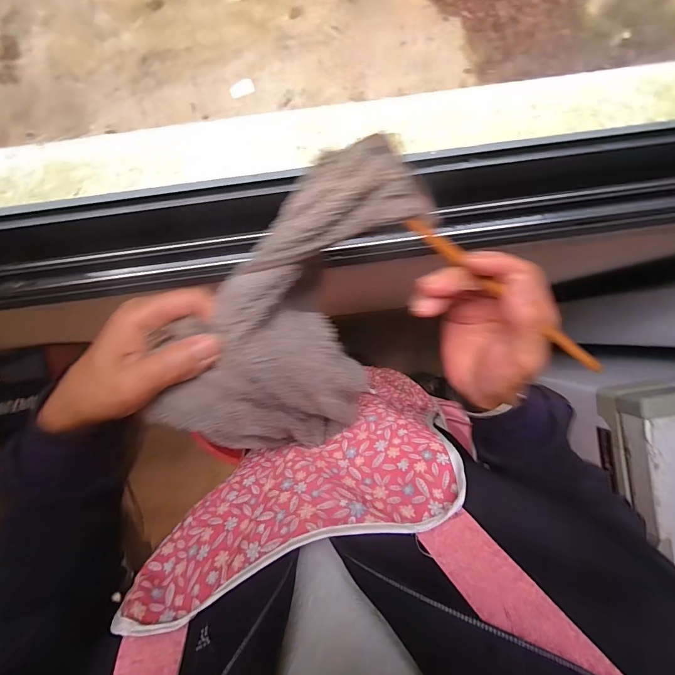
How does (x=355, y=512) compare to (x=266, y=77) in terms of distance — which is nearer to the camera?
(x=355, y=512)

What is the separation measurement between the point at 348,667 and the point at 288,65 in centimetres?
213.9

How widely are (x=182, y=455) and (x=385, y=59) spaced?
1.942 meters

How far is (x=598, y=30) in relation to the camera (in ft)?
5.666

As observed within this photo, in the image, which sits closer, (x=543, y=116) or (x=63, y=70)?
(x=543, y=116)

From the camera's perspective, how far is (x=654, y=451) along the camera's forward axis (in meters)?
0.566

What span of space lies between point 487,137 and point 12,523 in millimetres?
576

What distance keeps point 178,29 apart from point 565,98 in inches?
79.24

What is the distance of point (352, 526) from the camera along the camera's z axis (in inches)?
9.02

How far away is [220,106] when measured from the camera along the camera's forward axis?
174.7 cm

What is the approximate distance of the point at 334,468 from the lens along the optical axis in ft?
0.939

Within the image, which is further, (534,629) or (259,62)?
(259,62)

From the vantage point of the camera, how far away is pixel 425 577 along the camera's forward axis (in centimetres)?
20.4

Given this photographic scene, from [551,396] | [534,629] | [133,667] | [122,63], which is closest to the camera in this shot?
[534,629]

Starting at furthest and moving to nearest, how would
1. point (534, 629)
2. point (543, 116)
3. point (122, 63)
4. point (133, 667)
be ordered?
1. point (122, 63)
2. point (543, 116)
3. point (133, 667)
4. point (534, 629)

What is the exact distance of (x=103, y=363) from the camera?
230 mm

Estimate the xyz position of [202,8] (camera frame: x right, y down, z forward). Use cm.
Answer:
(-63.2, -154.6, 174.2)

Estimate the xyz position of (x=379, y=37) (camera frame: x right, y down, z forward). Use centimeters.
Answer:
(19.6, -138.7, 171.7)

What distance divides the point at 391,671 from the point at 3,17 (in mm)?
2874

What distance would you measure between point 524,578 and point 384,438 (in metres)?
0.132

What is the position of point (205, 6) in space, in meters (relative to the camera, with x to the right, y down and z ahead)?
(-0.621, -1.556, 1.743)

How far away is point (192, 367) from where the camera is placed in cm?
22.6

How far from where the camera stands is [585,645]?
0.171m
